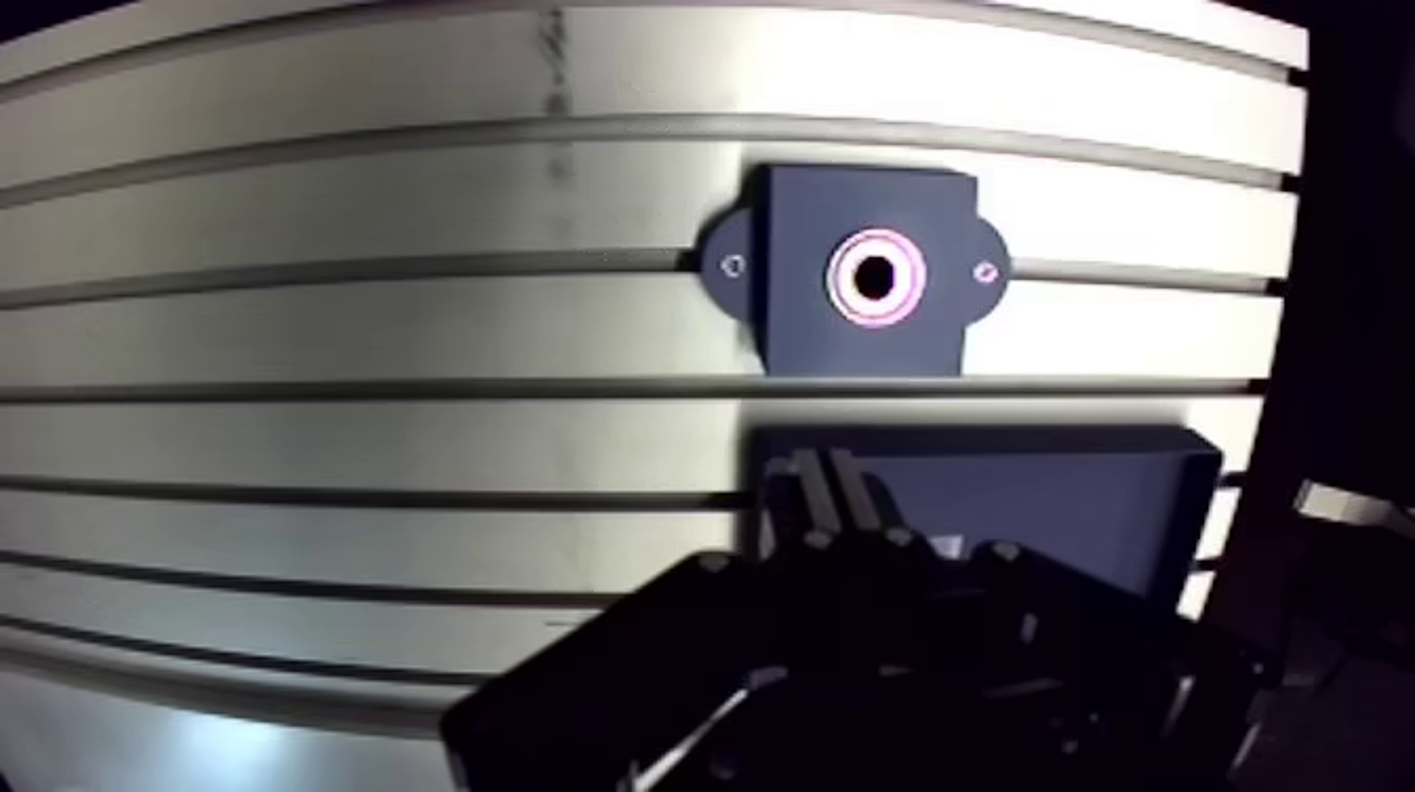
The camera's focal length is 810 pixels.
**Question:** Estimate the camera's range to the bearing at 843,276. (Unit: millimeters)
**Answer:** 273 millimeters.

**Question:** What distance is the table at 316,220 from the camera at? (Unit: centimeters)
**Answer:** 28.7 centimeters.

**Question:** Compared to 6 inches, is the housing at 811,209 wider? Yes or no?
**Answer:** No.

